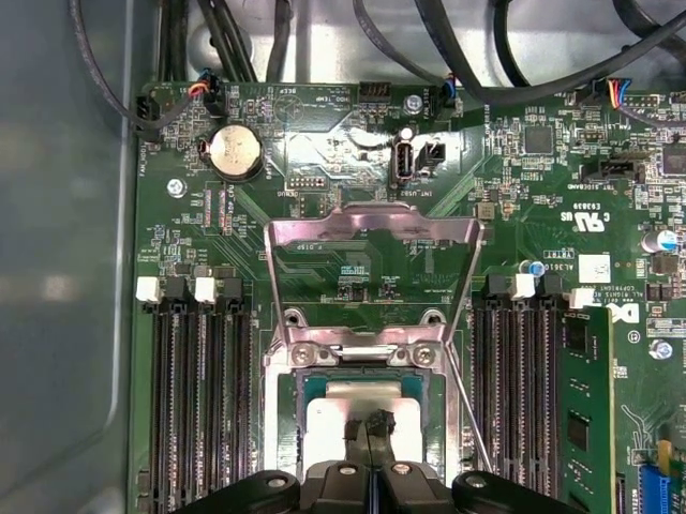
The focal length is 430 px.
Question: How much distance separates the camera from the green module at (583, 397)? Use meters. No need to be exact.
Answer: 0.15 m

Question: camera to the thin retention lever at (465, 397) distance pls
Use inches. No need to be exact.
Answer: 7 in

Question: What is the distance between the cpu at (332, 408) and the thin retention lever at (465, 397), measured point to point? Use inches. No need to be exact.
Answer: 2 in

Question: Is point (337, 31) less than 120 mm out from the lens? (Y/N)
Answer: N

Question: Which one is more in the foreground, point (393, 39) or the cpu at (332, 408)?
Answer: the cpu at (332, 408)

